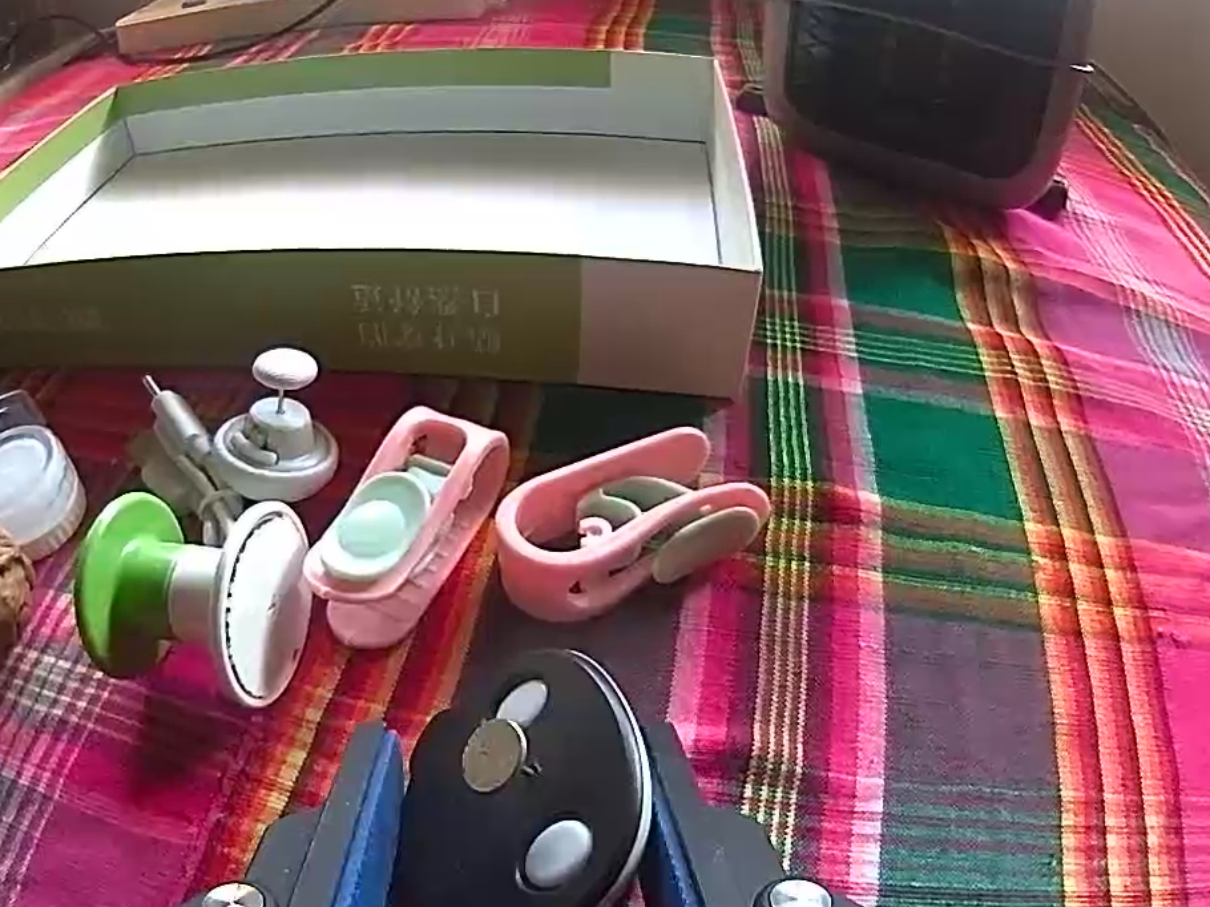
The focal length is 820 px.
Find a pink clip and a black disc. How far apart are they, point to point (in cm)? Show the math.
Pink clip: pixel (632, 516), depth ≈ 14.6 cm
Black disc: pixel (478, 810), depth ≈ 10.3 cm
Offset in the image plane ≈ 4.8 cm
Depth offset = 14.6 - 10.3 = 4.3 cm
Distance = sqrt(offset in the image plane^2 + depth offset^2) = sqrt(4.8^2 + 4.3^2) = 6.4 cm
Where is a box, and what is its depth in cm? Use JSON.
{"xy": [528, 216], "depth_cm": 23.8}
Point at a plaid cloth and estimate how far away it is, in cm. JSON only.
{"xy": [1097, 631], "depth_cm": 13.7}
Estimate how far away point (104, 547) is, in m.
0.12
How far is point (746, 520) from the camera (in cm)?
14.4
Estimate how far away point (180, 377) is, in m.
0.20
